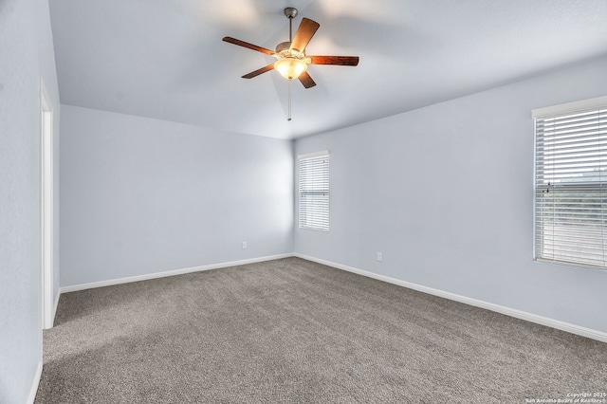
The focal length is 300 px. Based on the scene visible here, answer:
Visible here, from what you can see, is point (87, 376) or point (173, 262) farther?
point (173, 262)

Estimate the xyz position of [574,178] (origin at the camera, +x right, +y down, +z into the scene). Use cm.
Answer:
(248, -21, 272)

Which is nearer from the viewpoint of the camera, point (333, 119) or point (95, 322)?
point (95, 322)

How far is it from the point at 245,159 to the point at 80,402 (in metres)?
4.10

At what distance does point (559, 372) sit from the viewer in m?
2.10

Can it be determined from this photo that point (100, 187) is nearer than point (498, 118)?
No

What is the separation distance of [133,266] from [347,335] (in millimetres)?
3312

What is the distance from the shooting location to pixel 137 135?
14.1 ft

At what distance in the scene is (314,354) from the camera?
2320 millimetres

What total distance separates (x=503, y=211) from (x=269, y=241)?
150 inches

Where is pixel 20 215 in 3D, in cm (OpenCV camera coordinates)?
(-145, 7, 152)

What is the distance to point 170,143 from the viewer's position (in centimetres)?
459

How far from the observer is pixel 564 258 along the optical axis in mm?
2793

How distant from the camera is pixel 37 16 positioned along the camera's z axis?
1963mm

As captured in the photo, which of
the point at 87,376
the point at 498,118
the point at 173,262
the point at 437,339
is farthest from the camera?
the point at 173,262

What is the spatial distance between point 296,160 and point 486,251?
3.73m

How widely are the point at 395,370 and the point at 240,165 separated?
4.10 meters

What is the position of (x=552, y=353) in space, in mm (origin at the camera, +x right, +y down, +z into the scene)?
(1965, 1194, 2344)

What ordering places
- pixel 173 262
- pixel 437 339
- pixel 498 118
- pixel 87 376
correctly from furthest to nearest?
pixel 173 262, pixel 498 118, pixel 437 339, pixel 87 376

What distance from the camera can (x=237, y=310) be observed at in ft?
10.5

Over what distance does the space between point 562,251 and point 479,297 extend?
0.94 m

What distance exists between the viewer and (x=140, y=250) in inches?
172

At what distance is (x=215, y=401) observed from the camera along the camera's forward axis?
179 centimetres
